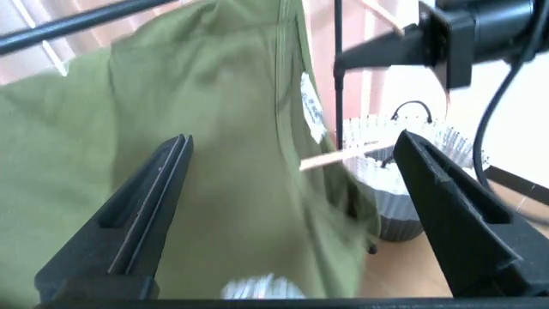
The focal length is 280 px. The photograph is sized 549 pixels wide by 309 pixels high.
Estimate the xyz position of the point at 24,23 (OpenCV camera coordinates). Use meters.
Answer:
(-0.535, -0.283, 0.598)

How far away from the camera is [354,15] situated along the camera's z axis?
1.10 metres

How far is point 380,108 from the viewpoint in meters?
1.52

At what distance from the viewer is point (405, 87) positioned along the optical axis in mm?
1481

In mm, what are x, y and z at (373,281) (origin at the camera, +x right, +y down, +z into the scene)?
(407, 511, 1112)

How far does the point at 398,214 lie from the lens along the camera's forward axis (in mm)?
1131

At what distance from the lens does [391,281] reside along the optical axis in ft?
3.63

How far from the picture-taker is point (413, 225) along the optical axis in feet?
3.72

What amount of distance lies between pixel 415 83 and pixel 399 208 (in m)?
0.74

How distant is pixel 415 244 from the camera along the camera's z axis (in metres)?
1.21

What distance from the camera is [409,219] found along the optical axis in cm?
111.1

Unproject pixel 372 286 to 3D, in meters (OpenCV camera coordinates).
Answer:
(0.400, 0.524, 1.101)

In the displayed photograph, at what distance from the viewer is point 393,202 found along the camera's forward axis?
1.12 m
